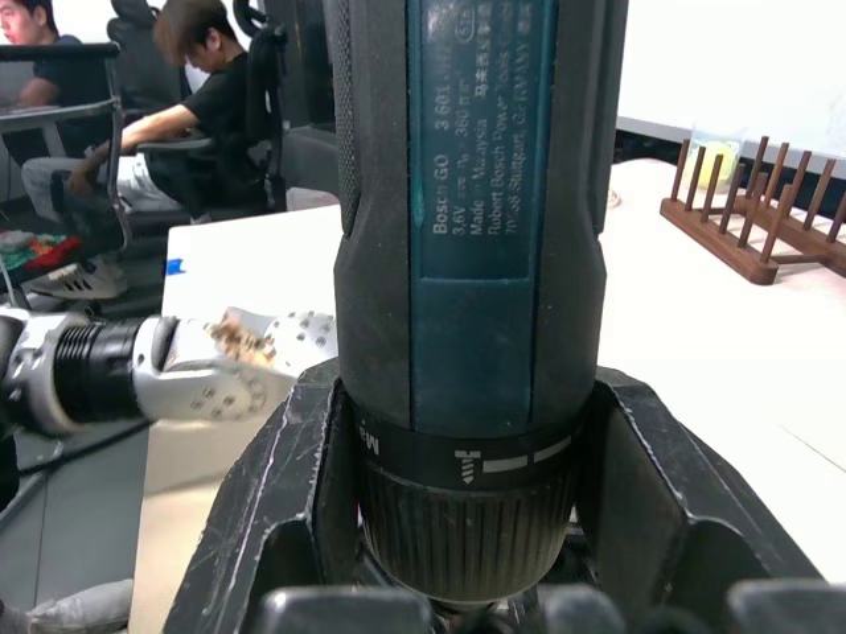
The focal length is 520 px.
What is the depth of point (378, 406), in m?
0.069
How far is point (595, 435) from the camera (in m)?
0.078
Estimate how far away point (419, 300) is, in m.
0.063
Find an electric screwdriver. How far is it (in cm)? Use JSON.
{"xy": [477, 105], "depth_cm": 5.8}
